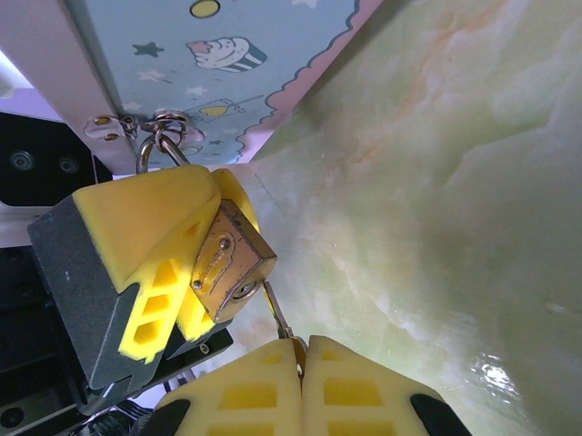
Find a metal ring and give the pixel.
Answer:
(167, 119)

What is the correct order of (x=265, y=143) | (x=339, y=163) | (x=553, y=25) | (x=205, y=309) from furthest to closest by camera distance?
1. (x=265, y=143)
2. (x=339, y=163)
3. (x=205, y=309)
4. (x=553, y=25)

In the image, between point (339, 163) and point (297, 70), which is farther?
point (339, 163)

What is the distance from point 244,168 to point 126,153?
8.2cm

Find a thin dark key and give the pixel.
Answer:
[280, 316]

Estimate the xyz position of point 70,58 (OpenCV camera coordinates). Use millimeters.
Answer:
(-51, -36, 80)

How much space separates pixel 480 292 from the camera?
86mm

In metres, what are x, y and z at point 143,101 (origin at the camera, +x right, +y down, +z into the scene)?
(-0.046, -0.036, 0.107)

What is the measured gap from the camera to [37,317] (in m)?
0.124

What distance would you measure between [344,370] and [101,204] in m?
0.078

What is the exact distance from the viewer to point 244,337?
10.07 inches

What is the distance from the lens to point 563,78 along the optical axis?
0.066 m

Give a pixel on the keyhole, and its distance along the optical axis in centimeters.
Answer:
[242, 291], 10.5 centimeters

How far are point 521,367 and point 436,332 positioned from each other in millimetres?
23

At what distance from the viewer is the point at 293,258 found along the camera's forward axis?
0.175 m

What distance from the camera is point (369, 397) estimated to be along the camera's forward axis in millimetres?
70

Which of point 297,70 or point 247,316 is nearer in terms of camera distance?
point 297,70

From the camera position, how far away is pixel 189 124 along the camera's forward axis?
13.1cm

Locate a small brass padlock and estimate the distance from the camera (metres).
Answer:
(225, 262), 0.103 metres

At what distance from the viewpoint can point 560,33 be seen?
0.066 meters

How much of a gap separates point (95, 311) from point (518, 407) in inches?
4.30
